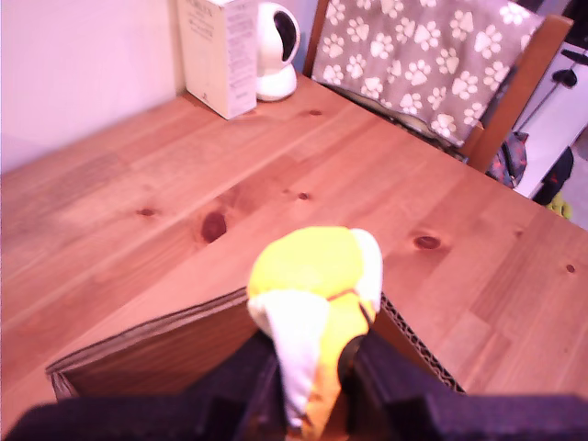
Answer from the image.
1. So how far is the paw-print cover at (433, 64) from the spot at (271, 392) in centimetres? Answer in JSON.
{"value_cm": 58.9}
2. So how far is the spot at (140, 231) from the spot at (237, 214) in centimetres? Answer in JSON.
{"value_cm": 10.6}
3. So how far is the spot at (548, 234) from the spot at (271, 385) in centimetres? Answer in JSON.
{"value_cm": 49.7}
4. So how far is the spot at (182, 242) from the spot at (32, 175) in centimetres? Answer in JSON.
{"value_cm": 20.2}
5. which of the spot at (140, 231) and the spot at (271, 385) does the camera see from farther away
Answer in JSON.
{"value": "spot at (140, 231)"}
6. What's the z-distance of the paw-print cover at (433, 64) from the camera in centimetres? Answer in JSON.
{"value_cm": 58.0}
7. Can you tell how far the spot at (32, 175) is from the camera in centimetres? Answer in JSON.
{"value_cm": 48.1}
8. The spot at (271, 392) closer than 4cm to the lens? Answer in JSON.
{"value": false}
